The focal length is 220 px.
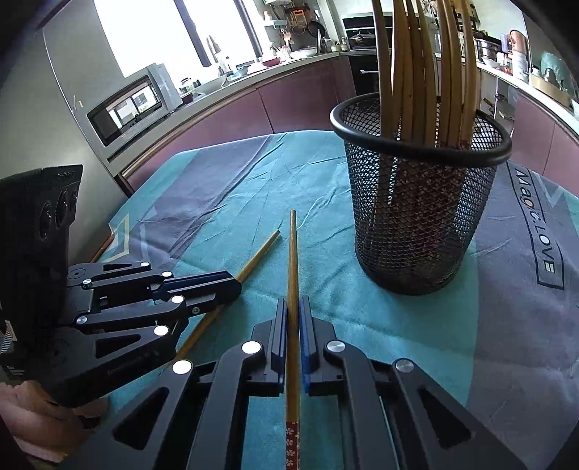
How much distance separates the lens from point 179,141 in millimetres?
591

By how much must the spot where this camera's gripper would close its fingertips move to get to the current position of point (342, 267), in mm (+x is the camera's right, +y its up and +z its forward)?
(33, 25, 15)

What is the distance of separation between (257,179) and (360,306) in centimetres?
18.1

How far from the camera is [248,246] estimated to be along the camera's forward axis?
180 mm

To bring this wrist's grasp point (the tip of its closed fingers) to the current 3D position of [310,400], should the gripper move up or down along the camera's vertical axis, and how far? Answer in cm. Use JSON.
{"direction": "down", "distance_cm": 4.3}

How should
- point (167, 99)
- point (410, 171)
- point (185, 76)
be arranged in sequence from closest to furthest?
point (410, 171)
point (167, 99)
point (185, 76)

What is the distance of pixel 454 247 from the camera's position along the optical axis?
88 mm

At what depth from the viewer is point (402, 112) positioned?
95 millimetres

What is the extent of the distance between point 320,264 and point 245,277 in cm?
5.5

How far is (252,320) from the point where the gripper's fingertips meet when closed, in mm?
29

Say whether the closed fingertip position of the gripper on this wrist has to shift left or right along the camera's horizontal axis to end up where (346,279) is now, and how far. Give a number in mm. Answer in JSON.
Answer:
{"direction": "right", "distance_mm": 34}

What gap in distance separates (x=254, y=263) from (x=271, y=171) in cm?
12.8

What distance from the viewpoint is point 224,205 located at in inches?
9.02

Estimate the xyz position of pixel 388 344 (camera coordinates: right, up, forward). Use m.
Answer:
(0.053, -0.052, 0.105)

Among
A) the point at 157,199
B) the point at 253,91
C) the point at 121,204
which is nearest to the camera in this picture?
the point at 157,199

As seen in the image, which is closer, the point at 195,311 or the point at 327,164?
the point at 195,311

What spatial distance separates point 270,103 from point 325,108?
77.6 cm

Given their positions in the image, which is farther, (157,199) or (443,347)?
(157,199)

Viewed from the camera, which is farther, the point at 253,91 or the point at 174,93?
the point at 253,91

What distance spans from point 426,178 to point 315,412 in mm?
118

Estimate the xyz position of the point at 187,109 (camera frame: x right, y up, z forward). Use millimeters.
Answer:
(-345, 470, 573)

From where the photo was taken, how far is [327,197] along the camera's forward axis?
0.192 meters

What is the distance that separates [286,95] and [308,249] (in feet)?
3.931

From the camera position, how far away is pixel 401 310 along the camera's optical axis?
0.114m

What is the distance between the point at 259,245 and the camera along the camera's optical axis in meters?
0.177

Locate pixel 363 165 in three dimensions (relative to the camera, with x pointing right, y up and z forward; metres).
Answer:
(0.030, 0.034, 0.083)

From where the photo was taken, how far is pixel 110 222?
0.337m
